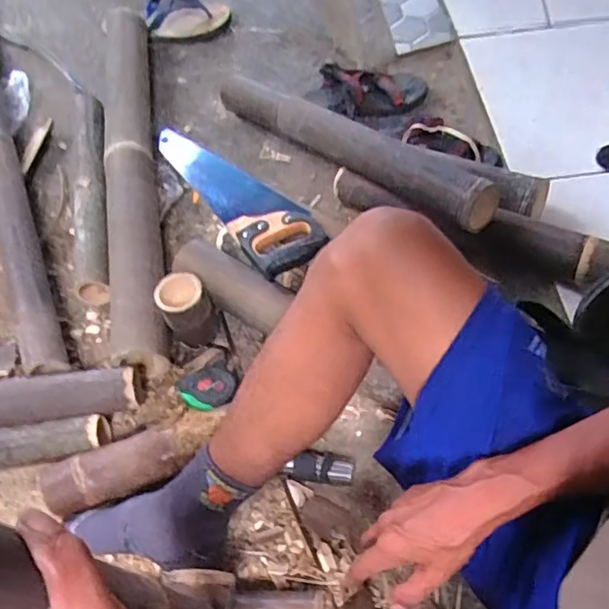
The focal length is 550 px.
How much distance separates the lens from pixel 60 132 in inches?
46.38

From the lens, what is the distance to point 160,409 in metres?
0.80

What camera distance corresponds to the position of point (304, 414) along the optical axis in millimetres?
566

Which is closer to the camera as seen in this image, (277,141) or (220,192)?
(220,192)

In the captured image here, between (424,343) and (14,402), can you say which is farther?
(14,402)

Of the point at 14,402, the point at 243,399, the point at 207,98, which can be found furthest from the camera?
the point at 207,98

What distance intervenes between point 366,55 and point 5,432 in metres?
1.00

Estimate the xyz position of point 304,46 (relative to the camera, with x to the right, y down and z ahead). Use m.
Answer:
(0.006, -0.534, 1.308)

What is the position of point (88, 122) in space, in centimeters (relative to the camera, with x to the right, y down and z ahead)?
(-39.0, -31.6, 110.9)

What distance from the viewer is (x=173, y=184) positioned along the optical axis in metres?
1.08

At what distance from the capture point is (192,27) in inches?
53.56

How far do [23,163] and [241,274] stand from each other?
0.54 meters

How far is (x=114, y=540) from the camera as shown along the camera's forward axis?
2.063 ft

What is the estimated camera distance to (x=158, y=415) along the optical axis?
0.80 m

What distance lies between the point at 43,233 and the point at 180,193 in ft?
0.82

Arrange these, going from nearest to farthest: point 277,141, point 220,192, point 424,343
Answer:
point 424,343
point 220,192
point 277,141

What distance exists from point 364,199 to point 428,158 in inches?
4.82

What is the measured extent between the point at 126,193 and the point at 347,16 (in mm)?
713

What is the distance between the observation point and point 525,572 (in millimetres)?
441

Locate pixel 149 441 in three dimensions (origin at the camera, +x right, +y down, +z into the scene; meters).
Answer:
(-0.199, 0.180, 0.701)

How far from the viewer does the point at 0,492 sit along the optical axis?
2.436ft

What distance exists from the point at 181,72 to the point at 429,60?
0.52 metres

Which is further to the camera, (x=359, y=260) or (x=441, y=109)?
(x=441, y=109)
